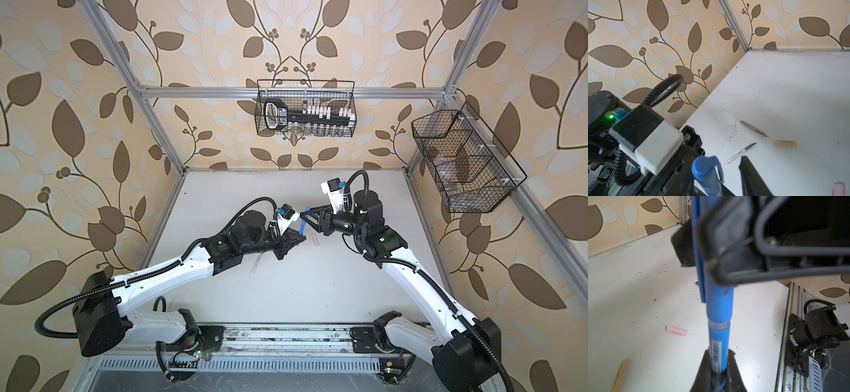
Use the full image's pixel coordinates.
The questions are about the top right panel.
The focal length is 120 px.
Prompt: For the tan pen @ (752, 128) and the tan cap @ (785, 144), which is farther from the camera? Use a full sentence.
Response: Checking the tan pen @ (752, 128) against the tan cap @ (785, 144), the farther from the camera turns out to be the tan pen.

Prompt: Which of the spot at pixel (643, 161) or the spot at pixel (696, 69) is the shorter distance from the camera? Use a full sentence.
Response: Of the two, the spot at pixel (643, 161) and the spot at pixel (696, 69), the one nearest the camera is the spot at pixel (643, 161).

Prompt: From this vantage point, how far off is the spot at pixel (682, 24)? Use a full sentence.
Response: From the lens, the spot at pixel (682, 24) is about 63.0 cm away.

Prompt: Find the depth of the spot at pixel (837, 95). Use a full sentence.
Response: The distance from the camera to the spot at pixel (837, 95) comes out to 34.1 cm.

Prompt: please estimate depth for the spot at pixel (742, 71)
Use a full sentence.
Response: The spot at pixel (742, 71) appears at a camera distance of 69.3 cm.

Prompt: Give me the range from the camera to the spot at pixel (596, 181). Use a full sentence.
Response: Seen from the camera, the spot at pixel (596, 181) lies at a depth of 95.5 cm.

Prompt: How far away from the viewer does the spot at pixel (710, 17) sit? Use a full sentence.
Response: From the lens, the spot at pixel (710, 17) is about 69.0 cm away.

